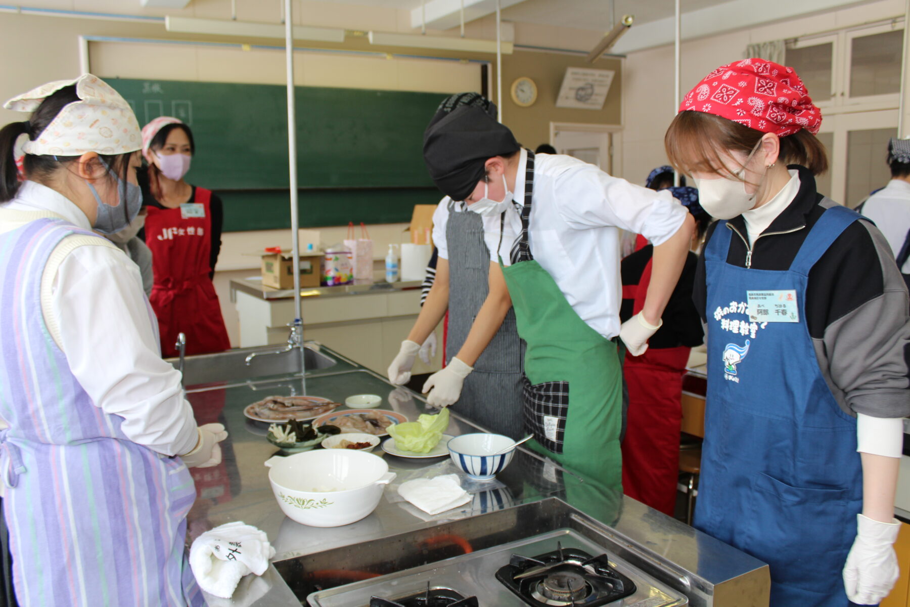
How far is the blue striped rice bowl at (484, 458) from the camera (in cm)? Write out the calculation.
Edge pixels: (449, 453), (514, 453)
Physical size ≈ 13.3 cm
Size in the image = 514 − 449 = 65 px
Focal length ≈ 680 px
Distance = focal length × physical size / size in the image = 680 × 13.3 / 65 = 139.1 cm
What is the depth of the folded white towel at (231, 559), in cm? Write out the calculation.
Edge pixels: (196, 582), (265, 532)
Physical size ≈ 13.0 cm
Size in the image = √((265 − 196)² + (582 − 532)²) = 85 px
Distance = focal length × physical size / size in the image = 680 × 13.0 / 85 = 104.0 cm
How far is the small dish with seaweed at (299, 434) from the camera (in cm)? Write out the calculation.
Edge pixels: (271, 424), (337, 434)
Physical size ≈ 15.8 cm
Size in the image = √((337 − 271)² + (434 − 424)²) = 67 px
Distance = focal length × physical size / size in the image = 680 × 15.8 / 67 = 160.4 cm
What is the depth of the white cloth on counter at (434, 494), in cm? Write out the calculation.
Edge pixels: (397, 489), (471, 498)
Physical size ≈ 14.2 cm
Size in the image = √((471 − 397)² + (498 − 489)²) = 75 px
Distance = focal length × physical size / size in the image = 680 × 14.2 / 75 = 128.7 cm
